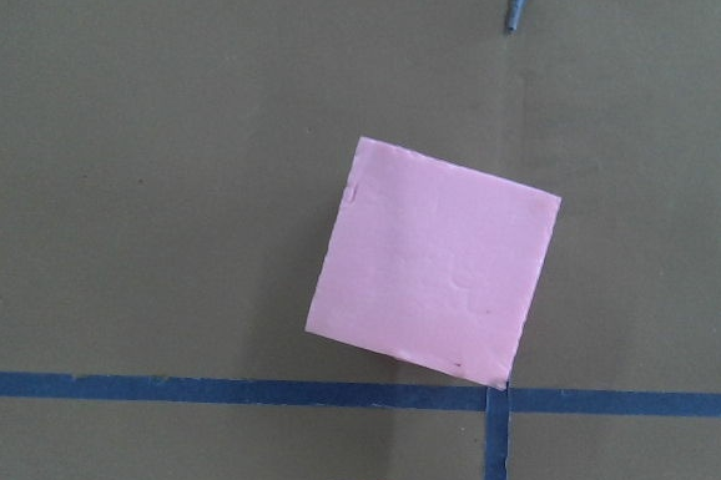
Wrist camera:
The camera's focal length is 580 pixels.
The estimated width of the pink block near (434,261) is 0.061 m.
